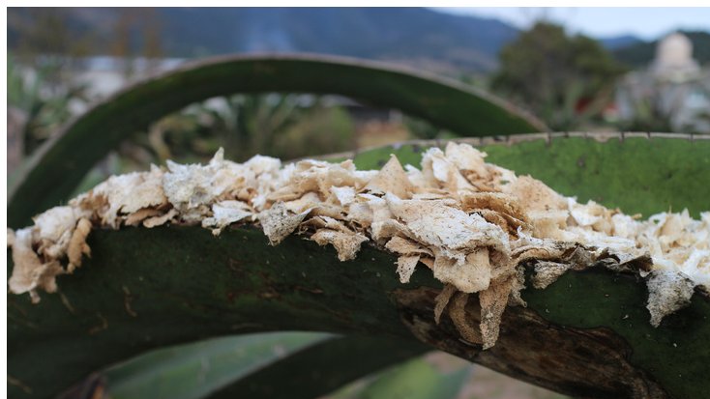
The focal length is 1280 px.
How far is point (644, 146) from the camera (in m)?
1.263
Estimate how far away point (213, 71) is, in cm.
167.4
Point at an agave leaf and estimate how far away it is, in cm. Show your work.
Pixel: (248, 78)
Endpoints: (15, 175), (538, 121)
Size in pixels = √((538 − 15)² + (175 − 121)²) = 526 px
Physical size ≈ 70.0 cm
Depth = focal length × physical size / size in pixels = 1280 × 70.0 / 526 = 170.3 cm
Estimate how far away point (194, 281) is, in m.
1.152
